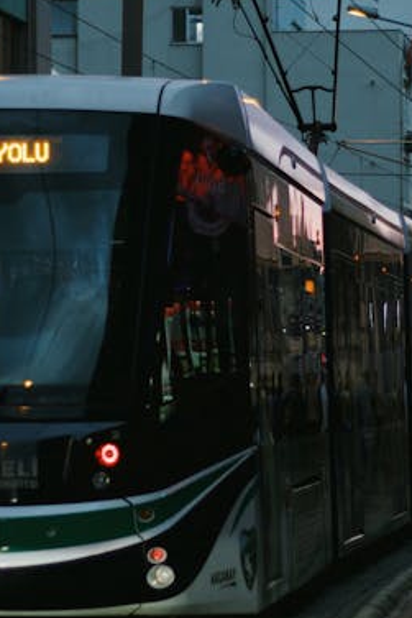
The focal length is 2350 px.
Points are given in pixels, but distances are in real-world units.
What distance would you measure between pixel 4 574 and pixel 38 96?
268 centimetres

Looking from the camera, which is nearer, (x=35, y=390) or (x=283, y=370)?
(x=35, y=390)

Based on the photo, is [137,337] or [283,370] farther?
[283,370]

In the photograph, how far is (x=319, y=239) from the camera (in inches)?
666

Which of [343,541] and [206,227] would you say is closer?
[206,227]

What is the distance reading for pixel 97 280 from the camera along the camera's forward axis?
12.4 m

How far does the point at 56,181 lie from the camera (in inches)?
498

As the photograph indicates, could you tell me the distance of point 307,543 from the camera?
15.5 meters

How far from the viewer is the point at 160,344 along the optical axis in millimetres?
12455

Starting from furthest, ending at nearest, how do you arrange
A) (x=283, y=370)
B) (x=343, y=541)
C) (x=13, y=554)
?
(x=343, y=541) > (x=283, y=370) > (x=13, y=554)

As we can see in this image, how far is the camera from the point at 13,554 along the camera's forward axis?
12151mm

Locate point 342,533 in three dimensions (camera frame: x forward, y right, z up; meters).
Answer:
(17.59, 1.02, -1.68)

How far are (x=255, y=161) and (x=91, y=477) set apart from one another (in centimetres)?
264

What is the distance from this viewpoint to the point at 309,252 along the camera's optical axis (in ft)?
53.5

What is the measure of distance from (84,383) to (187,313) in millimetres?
795

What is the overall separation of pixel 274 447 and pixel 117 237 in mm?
2301

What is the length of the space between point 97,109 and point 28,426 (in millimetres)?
1843

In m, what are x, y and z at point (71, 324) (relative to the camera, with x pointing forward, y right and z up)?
(12.37, -0.71, -0.08)

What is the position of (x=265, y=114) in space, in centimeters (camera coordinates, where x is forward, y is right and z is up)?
(1515, 38, 125)

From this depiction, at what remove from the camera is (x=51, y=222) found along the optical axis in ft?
41.2

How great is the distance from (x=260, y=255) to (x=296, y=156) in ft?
7.36

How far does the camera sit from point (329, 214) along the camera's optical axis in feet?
57.6

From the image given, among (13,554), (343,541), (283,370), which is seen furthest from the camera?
(343,541)
